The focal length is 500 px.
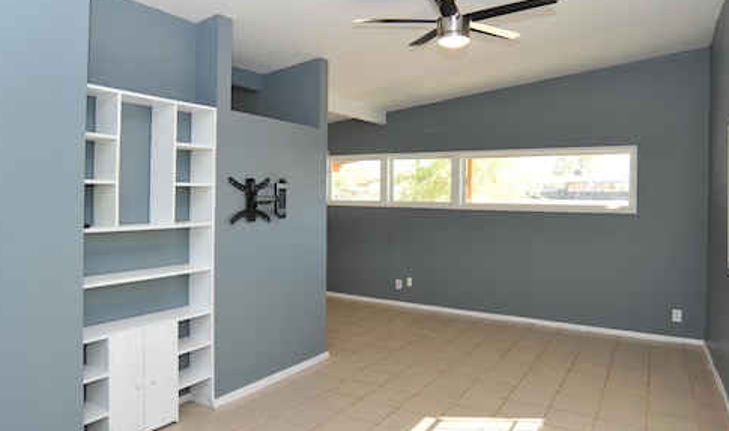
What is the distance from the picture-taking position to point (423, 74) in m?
5.14

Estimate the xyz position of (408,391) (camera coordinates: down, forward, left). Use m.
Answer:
(1.34, 3.78, -0.33)

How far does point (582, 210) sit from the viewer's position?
5.58 meters

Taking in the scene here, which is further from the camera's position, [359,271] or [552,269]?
[359,271]

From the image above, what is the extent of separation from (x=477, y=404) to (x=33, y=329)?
2778mm

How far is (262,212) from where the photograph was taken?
376 centimetres

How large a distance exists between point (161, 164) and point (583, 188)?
4.44 m

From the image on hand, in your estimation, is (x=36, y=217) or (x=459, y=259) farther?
(x=459, y=259)

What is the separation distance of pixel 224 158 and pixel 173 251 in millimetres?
737

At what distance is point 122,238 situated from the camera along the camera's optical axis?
309 centimetres

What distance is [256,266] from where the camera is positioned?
12.4ft

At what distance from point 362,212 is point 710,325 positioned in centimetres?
418

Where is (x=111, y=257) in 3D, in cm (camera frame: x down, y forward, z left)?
(26, 304, 156)

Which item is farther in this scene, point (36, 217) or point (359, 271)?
point (359, 271)

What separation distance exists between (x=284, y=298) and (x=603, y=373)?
2.75 m

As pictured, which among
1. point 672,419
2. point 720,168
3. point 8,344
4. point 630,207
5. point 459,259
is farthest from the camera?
point 459,259

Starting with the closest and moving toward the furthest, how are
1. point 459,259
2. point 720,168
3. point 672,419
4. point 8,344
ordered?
point 8,344
point 672,419
point 720,168
point 459,259

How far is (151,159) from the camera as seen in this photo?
127 inches

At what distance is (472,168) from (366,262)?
1979mm

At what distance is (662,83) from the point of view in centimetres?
520

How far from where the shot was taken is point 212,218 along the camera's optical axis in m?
3.40

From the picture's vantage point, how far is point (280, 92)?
463cm

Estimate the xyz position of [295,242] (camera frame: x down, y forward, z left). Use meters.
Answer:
(0.23, 4.13, 0.58)
